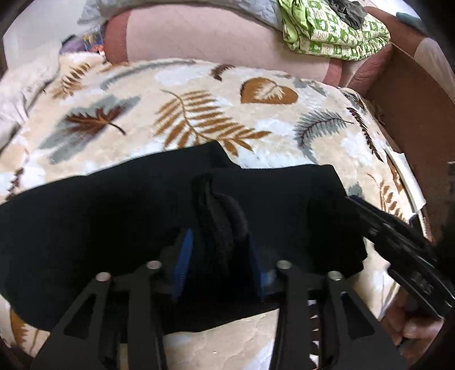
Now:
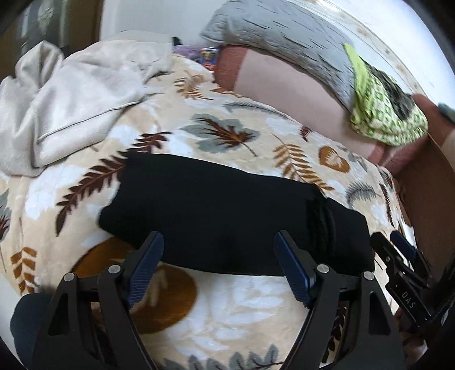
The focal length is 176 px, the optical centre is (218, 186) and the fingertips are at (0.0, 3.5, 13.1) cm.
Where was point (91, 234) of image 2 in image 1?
out of view
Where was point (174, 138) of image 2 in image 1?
[28, 165]
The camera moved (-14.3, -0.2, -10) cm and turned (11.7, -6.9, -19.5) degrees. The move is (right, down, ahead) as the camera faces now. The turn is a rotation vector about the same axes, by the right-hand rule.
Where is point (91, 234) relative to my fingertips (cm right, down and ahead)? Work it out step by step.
Same point in image 1: out of view, so can't triangulate
Depth by eye ≈ 15.1 cm
Right of the camera ≈ -13.9 cm
Down from the camera ≈ 5.3 cm
Offset = (right, down, depth) − fingertips = (-13.9, 5.3, 15.1) − (0.0, 3.5, 13.1) = (-13.9, 1.8, 2.0) cm
Would the fingertips close on that exact spot? no
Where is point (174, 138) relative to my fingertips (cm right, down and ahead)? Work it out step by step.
Same point in image 1: (28, 165)
Lens distortion: too large to triangulate
Depth by eye ≈ 25.9 cm
Right of the camera ≈ -6.8 cm
Down from the camera ≈ -7.4 cm
Offset = (right, down, depth) − fingertips = (-6.8, -7.4, 25.9) − (0.0, 3.5, 13.1) = (-6.8, -10.9, 12.8) cm
Would the fingertips close on that exact spot? no
